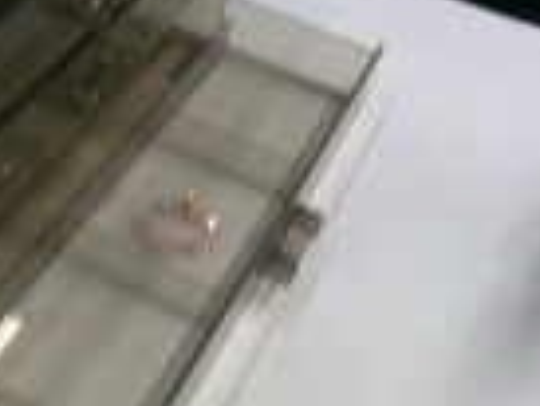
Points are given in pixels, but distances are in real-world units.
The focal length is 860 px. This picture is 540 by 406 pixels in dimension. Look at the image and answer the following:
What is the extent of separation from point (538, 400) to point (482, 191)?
0.324ft

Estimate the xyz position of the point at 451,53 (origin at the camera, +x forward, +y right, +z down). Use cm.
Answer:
(42.4, 8.4, -7.0)

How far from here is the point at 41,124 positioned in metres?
0.25

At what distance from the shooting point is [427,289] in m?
0.31

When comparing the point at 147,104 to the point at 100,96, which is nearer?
the point at 100,96

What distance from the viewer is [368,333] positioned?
292mm

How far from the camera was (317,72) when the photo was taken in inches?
14.87

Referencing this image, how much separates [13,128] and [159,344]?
8.3 centimetres

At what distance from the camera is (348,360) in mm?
283

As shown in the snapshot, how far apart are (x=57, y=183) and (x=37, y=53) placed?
50mm

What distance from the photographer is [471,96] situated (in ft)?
1.31

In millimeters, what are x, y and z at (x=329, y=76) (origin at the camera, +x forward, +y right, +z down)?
(377, 24, -53)

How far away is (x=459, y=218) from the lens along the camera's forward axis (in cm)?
34.2

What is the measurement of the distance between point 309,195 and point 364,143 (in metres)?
0.05

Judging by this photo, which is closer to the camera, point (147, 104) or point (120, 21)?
point (120, 21)

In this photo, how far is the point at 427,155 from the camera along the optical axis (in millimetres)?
367

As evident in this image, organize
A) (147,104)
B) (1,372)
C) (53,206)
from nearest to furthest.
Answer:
(1,372), (53,206), (147,104)

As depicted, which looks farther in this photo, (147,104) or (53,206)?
(147,104)

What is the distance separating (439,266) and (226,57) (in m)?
0.14

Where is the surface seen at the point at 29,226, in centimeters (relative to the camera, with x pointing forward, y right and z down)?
(26.5, -7.6, 0.7)

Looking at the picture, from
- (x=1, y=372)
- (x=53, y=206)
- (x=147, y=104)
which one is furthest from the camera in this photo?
(x=147, y=104)

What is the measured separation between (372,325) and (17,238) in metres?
0.12

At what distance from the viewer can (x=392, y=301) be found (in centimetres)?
30.5
